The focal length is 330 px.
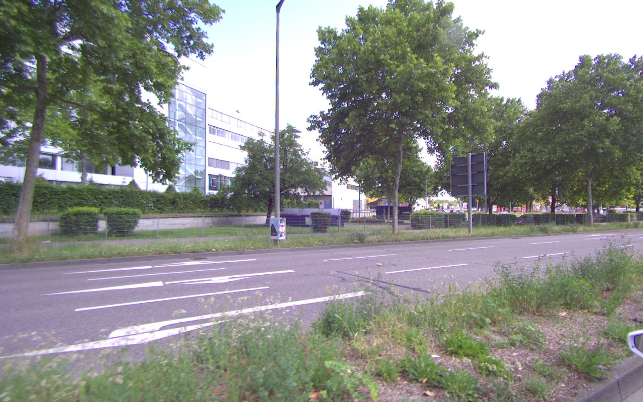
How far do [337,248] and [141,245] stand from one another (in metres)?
7.62

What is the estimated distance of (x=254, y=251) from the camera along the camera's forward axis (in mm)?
12413

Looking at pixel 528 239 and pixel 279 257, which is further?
pixel 528 239

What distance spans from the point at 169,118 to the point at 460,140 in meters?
14.6

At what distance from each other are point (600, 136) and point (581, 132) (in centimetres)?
166

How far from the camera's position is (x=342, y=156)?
69.9 ft

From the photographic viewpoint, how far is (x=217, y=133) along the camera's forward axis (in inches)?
3043

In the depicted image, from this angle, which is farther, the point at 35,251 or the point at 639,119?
the point at 639,119

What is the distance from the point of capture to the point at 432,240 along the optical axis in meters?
17.3

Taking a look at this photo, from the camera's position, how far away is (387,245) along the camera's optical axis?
14447 mm

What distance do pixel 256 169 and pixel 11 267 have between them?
2190 centimetres

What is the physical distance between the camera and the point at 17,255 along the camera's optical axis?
30.5 feet

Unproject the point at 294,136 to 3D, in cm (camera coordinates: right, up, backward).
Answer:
(-267, 585, -2992)

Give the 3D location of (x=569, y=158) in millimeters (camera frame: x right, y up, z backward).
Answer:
(24711, 4302, -33147)

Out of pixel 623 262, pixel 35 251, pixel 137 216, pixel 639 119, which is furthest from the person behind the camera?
pixel 639 119

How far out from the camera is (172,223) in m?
26.5

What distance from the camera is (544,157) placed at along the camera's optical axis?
30.1m

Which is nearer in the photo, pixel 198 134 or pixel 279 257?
pixel 279 257

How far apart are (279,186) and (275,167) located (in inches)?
205

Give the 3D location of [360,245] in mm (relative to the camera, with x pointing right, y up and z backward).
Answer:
(1603, -1779, -14628)

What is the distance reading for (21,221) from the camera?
17.5 metres

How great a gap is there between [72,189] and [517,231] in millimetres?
28557

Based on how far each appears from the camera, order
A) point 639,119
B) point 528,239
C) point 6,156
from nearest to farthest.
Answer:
point 528,239, point 639,119, point 6,156
